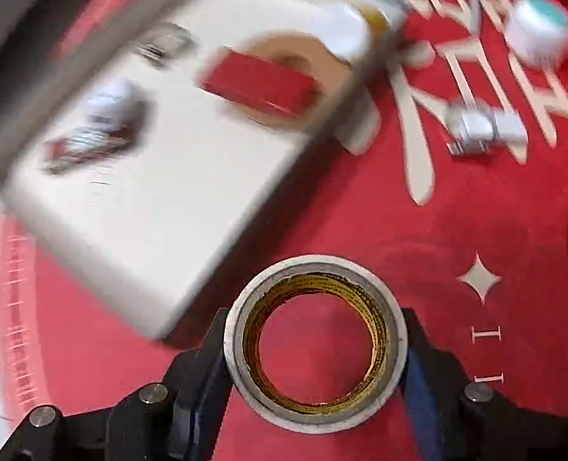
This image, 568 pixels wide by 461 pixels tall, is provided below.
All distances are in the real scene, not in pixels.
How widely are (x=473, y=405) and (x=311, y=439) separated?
122 mm

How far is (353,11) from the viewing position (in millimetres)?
215

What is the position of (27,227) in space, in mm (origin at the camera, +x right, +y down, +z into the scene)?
(-151, -1, 192)

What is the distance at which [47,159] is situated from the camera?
0.227 meters

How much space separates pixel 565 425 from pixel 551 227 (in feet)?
0.624

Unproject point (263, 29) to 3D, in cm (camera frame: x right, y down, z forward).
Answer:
(-1.9, -16.3, 28.6)

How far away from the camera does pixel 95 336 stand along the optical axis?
0.194m

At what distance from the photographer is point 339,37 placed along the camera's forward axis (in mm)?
227

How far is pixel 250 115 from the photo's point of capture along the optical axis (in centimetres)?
23.4

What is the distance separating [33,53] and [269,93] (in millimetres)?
1173

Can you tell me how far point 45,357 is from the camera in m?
0.189

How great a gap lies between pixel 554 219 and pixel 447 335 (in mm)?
113

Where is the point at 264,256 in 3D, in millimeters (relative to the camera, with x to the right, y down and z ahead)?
(-11, 14, 209)

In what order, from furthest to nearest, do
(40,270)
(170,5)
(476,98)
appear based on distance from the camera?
(170,5) → (476,98) → (40,270)

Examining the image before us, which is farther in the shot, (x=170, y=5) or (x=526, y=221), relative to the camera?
(x=170, y=5)

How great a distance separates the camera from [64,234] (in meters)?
0.216

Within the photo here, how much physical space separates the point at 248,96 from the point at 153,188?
0.079 meters

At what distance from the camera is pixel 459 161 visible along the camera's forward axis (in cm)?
23.0

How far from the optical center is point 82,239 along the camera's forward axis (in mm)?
213

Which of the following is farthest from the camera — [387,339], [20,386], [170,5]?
[170,5]

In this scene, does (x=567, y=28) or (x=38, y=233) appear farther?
(x=567, y=28)

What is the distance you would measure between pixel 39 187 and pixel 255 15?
8.70 inches

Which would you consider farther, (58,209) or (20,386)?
(58,209)
